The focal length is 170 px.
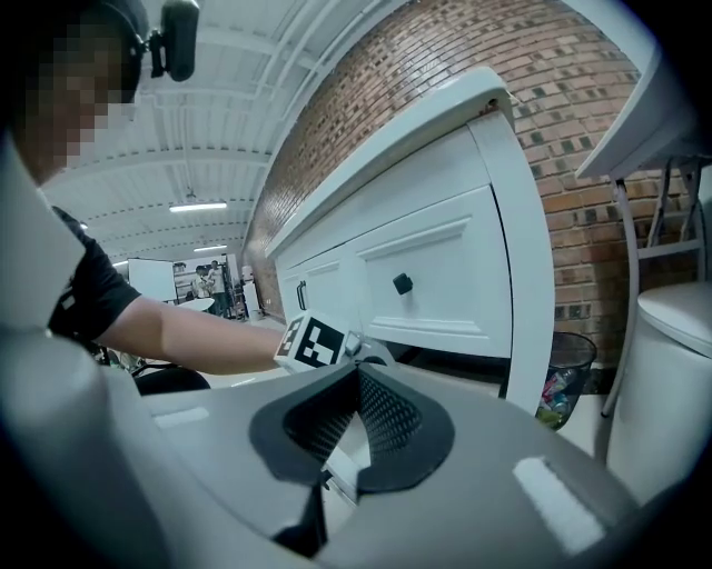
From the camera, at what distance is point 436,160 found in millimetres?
194

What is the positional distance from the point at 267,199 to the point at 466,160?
2.990m

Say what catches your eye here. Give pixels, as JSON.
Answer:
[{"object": "waste bin", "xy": [567, 379]}]

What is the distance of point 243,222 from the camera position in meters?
3.995

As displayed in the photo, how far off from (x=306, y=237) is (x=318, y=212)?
0.136 m

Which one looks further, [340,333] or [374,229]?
[374,229]

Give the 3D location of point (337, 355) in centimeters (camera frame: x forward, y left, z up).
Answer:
(20.3, 2.6, -9.2)

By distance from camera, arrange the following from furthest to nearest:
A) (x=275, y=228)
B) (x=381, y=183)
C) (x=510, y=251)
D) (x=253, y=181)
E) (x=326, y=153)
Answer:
1. (x=253, y=181)
2. (x=275, y=228)
3. (x=326, y=153)
4. (x=381, y=183)
5. (x=510, y=251)

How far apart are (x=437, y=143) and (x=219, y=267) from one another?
15.982 ft

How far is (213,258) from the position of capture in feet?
11.731

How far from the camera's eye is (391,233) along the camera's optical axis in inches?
10.91

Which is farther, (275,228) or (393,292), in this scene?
(275,228)

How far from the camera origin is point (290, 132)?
1.532 metres

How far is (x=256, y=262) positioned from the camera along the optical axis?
147.38 inches

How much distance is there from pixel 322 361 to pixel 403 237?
0.713ft

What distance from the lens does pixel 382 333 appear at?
336 millimetres

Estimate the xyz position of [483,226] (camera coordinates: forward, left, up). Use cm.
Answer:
(17.1, -15.3, 6.9)

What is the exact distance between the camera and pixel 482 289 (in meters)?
0.187
